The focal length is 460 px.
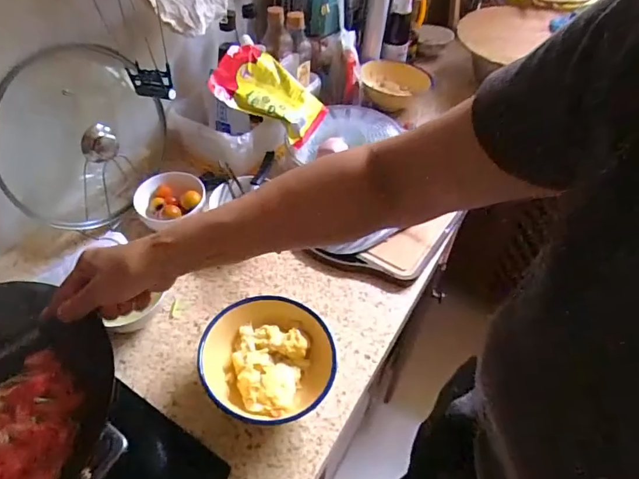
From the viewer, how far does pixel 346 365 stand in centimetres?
67.4

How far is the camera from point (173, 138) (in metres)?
0.87

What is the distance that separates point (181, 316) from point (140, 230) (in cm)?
20.2

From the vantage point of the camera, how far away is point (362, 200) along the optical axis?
423 millimetres

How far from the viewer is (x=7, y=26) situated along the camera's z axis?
0.62 m

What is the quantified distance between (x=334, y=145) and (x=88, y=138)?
1.379ft

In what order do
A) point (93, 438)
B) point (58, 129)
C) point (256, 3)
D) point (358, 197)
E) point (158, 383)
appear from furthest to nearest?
1. point (256, 3)
2. point (58, 129)
3. point (158, 383)
4. point (93, 438)
5. point (358, 197)

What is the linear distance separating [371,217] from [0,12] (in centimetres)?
62.6

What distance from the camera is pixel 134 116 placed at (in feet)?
2.65

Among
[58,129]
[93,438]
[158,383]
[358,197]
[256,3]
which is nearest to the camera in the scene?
[358,197]

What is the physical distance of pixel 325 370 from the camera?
0.64m

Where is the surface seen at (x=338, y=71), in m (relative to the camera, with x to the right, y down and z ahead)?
(0.040, -0.392, 1.064)

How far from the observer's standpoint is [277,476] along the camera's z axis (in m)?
0.56

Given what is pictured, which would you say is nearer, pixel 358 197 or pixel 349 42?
pixel 358 197

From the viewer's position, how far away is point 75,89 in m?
0.72

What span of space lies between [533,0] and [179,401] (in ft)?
3.90

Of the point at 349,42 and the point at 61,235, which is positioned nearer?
the point at 61,235

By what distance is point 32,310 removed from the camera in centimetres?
53.8

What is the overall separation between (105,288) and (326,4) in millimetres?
780

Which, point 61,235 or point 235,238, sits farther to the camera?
point 61,235

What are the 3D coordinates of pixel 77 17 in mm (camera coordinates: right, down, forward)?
(-366, -338, 637)

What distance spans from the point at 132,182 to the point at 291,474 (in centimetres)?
58.0

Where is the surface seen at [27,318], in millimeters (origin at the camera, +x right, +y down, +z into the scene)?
(-364, 99, 534)
